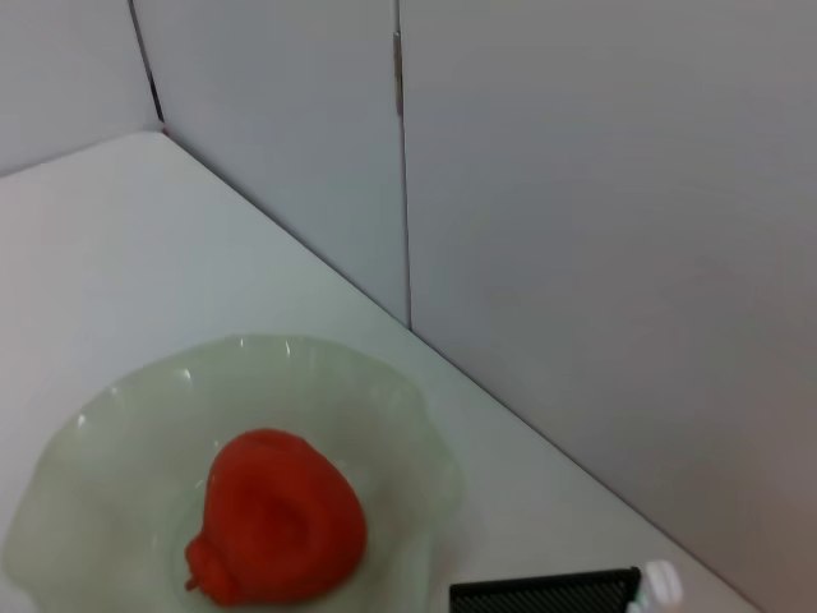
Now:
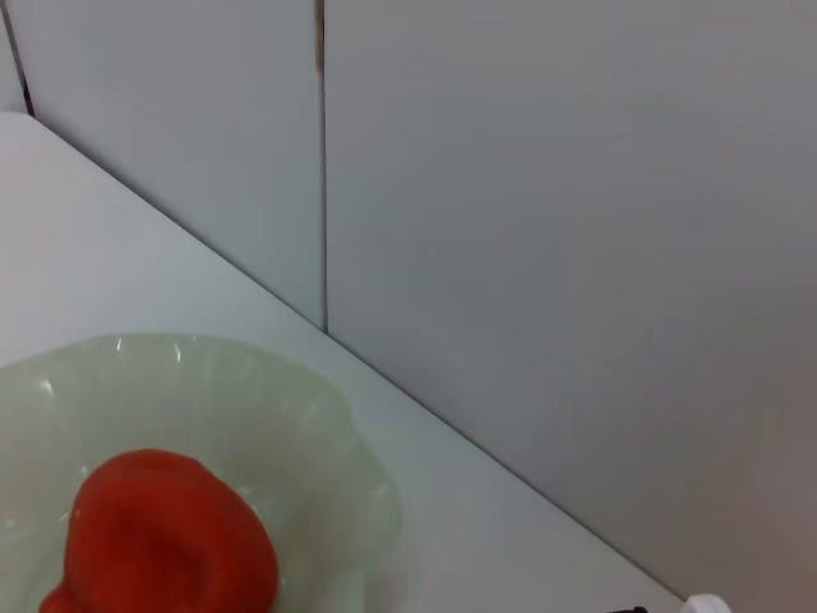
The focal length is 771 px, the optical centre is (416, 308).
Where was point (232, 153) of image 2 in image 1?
[332, 177]
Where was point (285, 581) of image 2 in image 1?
[372, 538]
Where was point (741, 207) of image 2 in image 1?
[734, 250]
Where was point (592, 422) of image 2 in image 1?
[629, 417]
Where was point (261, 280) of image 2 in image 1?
[356, 282]
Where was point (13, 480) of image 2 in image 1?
[163, 451]
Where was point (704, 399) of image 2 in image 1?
[715, 402]
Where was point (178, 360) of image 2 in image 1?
[288, 355]
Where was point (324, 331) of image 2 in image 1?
[409, 328]
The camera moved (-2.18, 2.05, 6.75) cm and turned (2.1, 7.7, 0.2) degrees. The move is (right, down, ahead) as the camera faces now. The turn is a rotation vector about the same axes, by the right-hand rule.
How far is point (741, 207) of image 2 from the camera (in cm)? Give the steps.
Same point in image 1: (734, 250)
Lens distortion: small
Corrected for the turn = (734, 250) rotated by (-2.1, -7.7, -0.2) degrees = (618, 279)
Disparity in x = 618 - 741 = -123 px
Pixels from centre = 618 - 416 = 202 px
Depth = (focal length * move right - pixels from centre * move ahead) / disparity = (771 * (-2.18) - 202 * 6.75) / (-123) = (-1680.78 - 1363.5) / (-123) = -3044.28 / (-123) = 24.8 cm
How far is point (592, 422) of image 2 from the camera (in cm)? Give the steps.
Same point in image 1: (629, 417)
Lens distortion: small
Corrected for the turn = (629, 417) rotated by (-2.1, -7.7, -0.2) degrees = (522, 442)
Disparity in x = 522 - 592 = -70 px
Pixels from centre = 522 - 416 = 106 px
Depth = (focal length * move right - pixels from centre * move ahead) / disparity = (771 * (-2.18) - 106 * 6.75) / (-70) = (-1680.78 - 715.5) / (-70) = -2396.28 / (-70) = 34.2 cm
